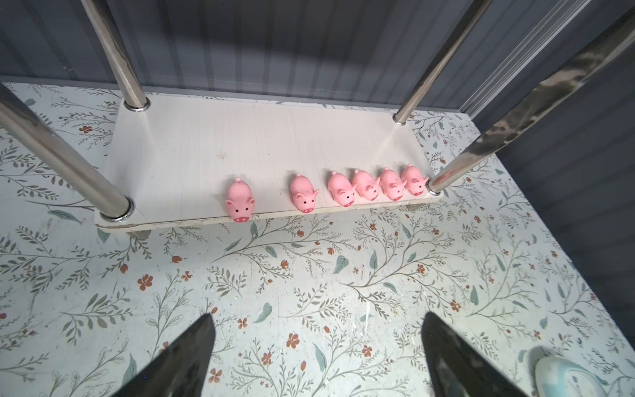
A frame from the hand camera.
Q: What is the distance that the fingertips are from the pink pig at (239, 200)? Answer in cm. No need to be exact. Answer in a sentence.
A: The Euclidean distance from the gripper fingertips to the pink pig at (239, 200) is 20 centimetres.
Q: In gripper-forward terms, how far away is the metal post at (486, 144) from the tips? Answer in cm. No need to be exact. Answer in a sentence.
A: Projected onto the approach axis, the distance from the fingertips to the metal post at (486, 144) comes to 25 centimetres.
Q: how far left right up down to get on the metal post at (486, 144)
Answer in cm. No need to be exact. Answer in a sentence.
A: In the wrist camera view, aligning the jaws with the metal post at (486, 144) takes a move of 24 centimetres right and 1 centimetre up.
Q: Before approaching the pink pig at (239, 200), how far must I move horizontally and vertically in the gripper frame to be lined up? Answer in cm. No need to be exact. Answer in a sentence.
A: To center the pink pig at (239, 200) on the tool axis, the gripper moves 9 centimetres left and 3 centimetres down.
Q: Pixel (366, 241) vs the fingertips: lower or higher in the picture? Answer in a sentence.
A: Pixel (366, 241) is higher in the picture.
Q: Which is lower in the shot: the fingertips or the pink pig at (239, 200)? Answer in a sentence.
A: In the shot, the fingertips appear lower than the pink pig at (239, 200).
